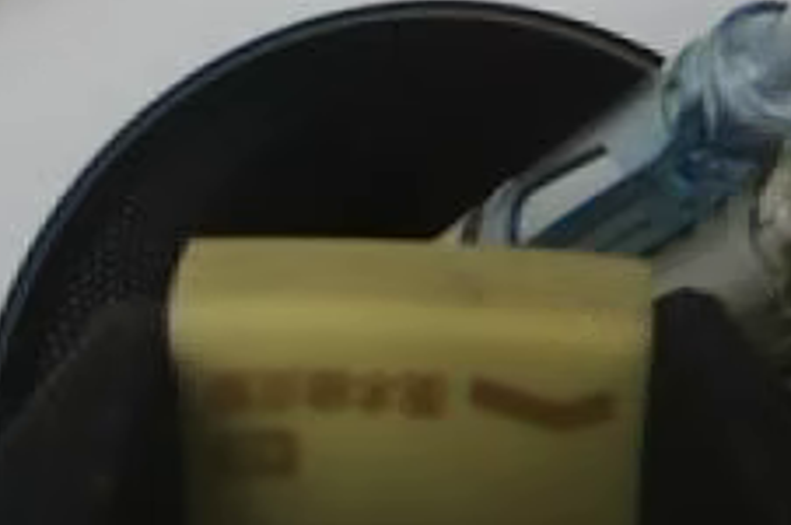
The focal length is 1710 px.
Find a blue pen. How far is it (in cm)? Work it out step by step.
Position in the image: (687, 141)
Edge pixels: (649, 86), (731, 195)
Span in pixels = √((731 - 649)² + (195 - 86)²) = 136 px
Actual span ≈ 1.2 cm
Depth = focal length × actual span / span in pixels = 1710 × 1.2 / 136 = 15.1 cm
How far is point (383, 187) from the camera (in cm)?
18.7
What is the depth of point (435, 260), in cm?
11.6
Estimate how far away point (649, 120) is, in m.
0.15
